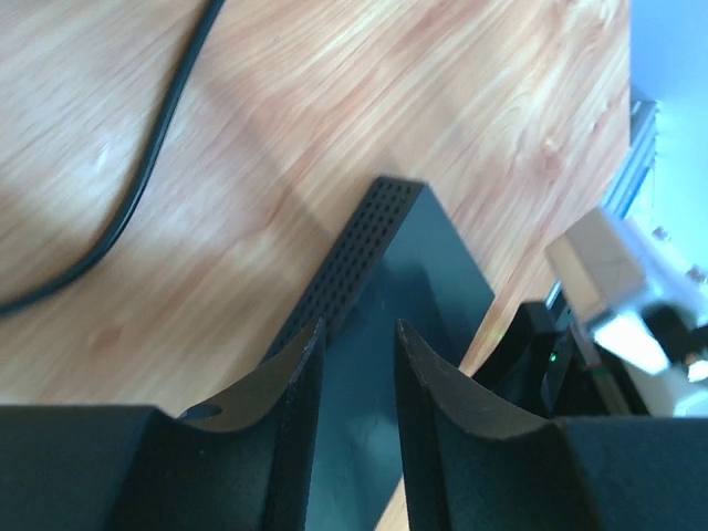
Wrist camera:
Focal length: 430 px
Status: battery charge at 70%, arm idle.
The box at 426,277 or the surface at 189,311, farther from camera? the box at 426,277
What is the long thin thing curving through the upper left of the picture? A black cable
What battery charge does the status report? 70%
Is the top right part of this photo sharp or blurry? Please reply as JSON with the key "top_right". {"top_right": "blurry"}
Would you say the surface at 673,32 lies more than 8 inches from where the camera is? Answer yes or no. yes
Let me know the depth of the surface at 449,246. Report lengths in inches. 7.4 inches
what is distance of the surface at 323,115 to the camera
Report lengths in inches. 6.1 inches
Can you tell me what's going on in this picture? A dark gripper's two fingers reach over a dark, box-like object with a dotted side on a wood-grain surface, with a black cable to the left and blurry equipment to the right.
